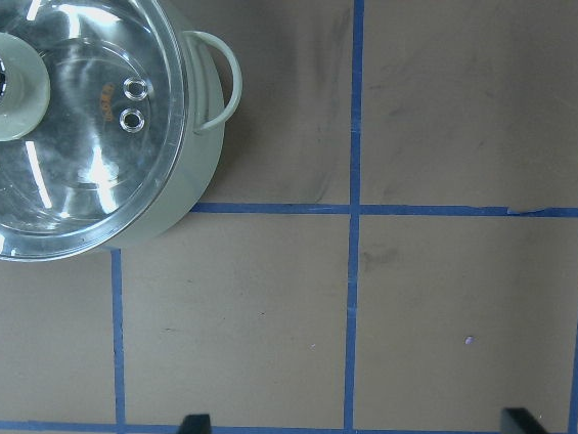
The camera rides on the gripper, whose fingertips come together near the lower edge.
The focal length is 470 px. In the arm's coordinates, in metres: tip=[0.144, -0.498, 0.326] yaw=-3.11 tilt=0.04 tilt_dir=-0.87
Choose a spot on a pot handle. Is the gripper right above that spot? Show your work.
Pot handle: at (207, 38)
Where the gripper would land: (338, 283)
Offset right in the picture ≈ -0.095 m
Offset up in the picture ≈ 0.200 m
Picture right, in the arm's axes = (cos(yaw), sin(yaw)) = (cos(-3.11), sin(-3.11)) = (-1.000, -0.032)
Picture up, in the arm's axes = (-sin(yaw), cos(yaw)) = (0.032, -1.000)
Move = offset right × picture right + offset up × picture up = -0.095 × (-1.000, -0.032) + 0.200 × (0.032, -1.000) = (0.101, -0.197) m
Goal = tip + move = (0.144, -0.498) + (0.101, -0.197) = (0.245, -0.695) m
Length of the move = √(0.101² + (-0.197)²) = 0.221 m
Lined up (within 0.02 m)? 0.221 ≥ 0.02, so no
